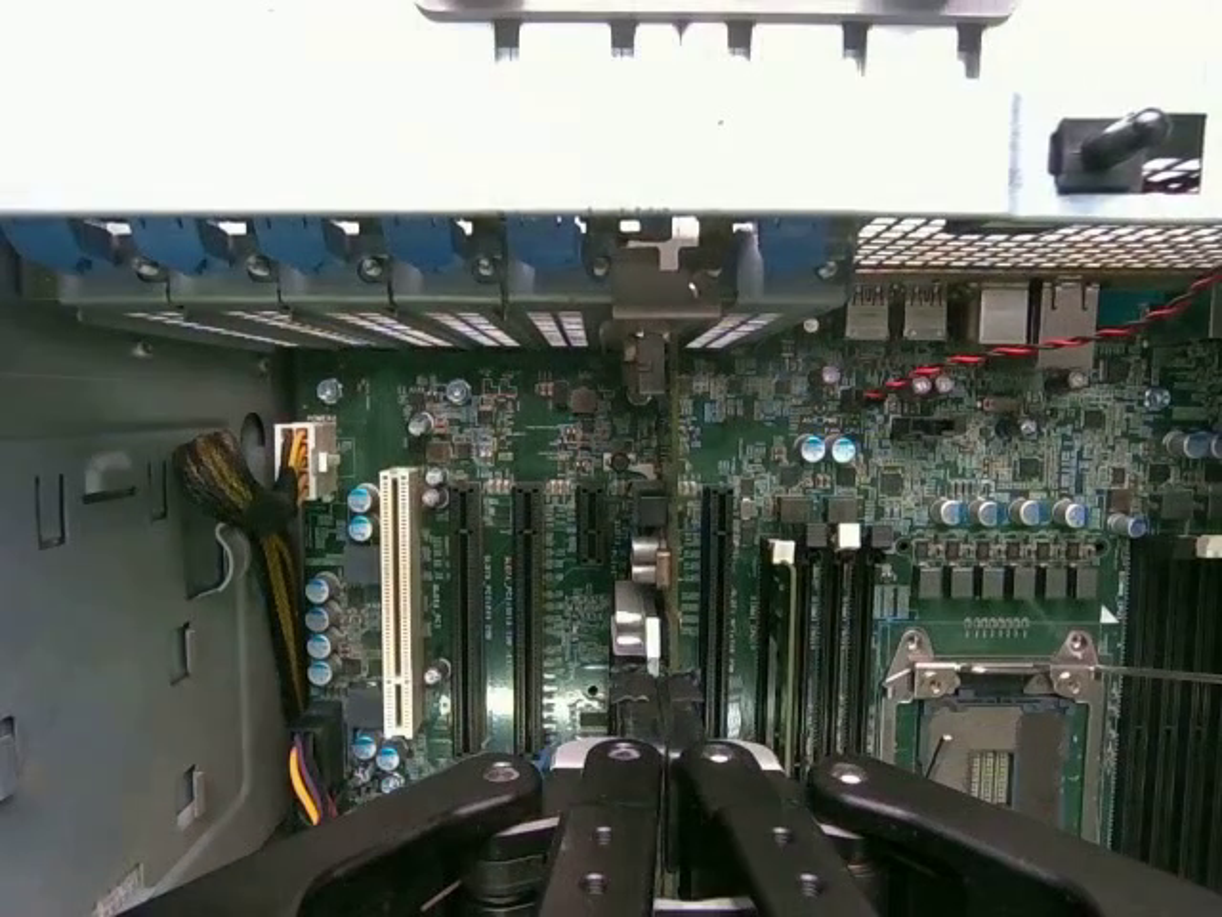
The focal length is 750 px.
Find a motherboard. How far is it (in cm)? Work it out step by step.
Pixel: (888, 577)
Edges: (303, 537), (1129, 576)
Apparent span = sqrt((1129 - 303)^2 + (576 - 537)^2) = 827 px
Real span ≈ 27.6 cm
Distance = focal length * real span / apparent span = 750 * 27.6 / 827 = 25.0 cm
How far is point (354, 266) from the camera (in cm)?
13.4
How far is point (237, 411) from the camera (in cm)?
21.9
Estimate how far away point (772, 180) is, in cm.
9.3
